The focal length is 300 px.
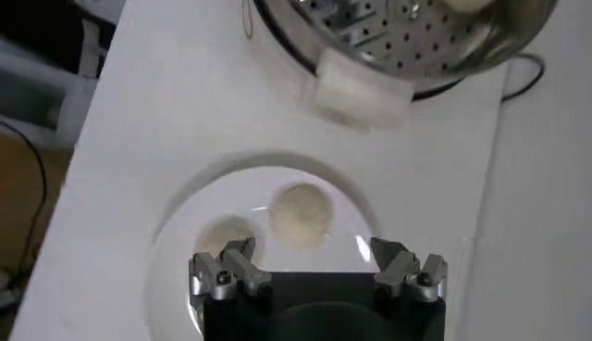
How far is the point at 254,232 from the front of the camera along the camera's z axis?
41.0 cm

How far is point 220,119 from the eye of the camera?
41.6 centimetres

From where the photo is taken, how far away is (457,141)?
0.48m

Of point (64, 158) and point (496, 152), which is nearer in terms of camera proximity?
point (496, 152)

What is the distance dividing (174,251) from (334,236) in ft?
0.70

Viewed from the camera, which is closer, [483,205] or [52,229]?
[52,229]

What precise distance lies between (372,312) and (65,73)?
1013 mm

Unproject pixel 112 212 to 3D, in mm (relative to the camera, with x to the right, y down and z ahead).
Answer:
(-238, 52, 383)

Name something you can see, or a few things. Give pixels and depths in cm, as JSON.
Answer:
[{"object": "steamer", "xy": [407, 37], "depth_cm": 31.9}]

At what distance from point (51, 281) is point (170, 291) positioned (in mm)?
141

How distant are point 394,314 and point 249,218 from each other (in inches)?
11.56

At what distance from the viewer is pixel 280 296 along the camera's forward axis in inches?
5.77

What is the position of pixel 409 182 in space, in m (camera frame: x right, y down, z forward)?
(0.169, 0.016, 0.465)

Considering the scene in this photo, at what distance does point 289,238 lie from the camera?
0.42 meters

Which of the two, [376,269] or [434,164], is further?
[434,164]

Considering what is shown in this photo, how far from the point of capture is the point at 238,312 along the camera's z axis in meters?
0.13

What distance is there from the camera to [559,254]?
1.546ft

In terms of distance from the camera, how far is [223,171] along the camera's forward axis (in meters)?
0.41
